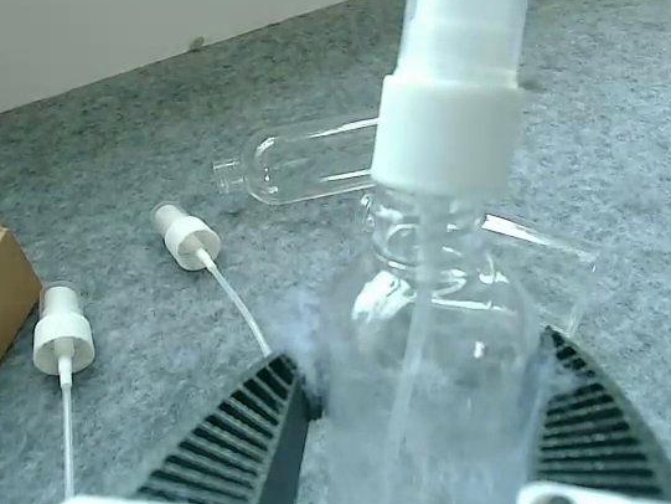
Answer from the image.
<question>is the point at <230, 55> further away than 28 inches from cam</question>
<answer>nope</answer>
<question>Ranking the point at <344, 392> and the point at <222, 312> by distance from the camera, which comes out farther?</question>
<answer>point at <222, 312></answer>
<question>is the camera less than 30 inches away from the point at <368, 124></question>
<answer>yep</answer>
<question>What's the range from the camera to the point at <109, 387>? (Unit: inches)</question>
<answer>9.3</answer>
<question>The point at <230, 55> to the point at <134, 438>, how far? (Unit: inches)</question>
<answer>12.7</answer>
<question>If I'm looking through this camera, how far away is the point at <8, 57>? (Unit: inches)</question>
<answer>15.6</answer>
<question>Along the viewing direction, how far away is the point at <134, 438>? (Unit: inches)</question>
<answer>8.6</answer>
